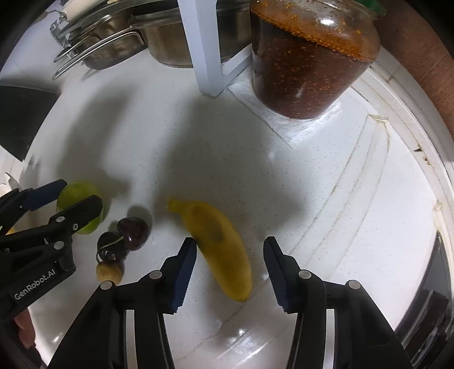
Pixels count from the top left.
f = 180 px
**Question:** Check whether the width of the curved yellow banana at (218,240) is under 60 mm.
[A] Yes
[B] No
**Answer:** [A] Yes

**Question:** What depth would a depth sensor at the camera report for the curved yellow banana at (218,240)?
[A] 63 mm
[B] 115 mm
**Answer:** [B] 115 mm

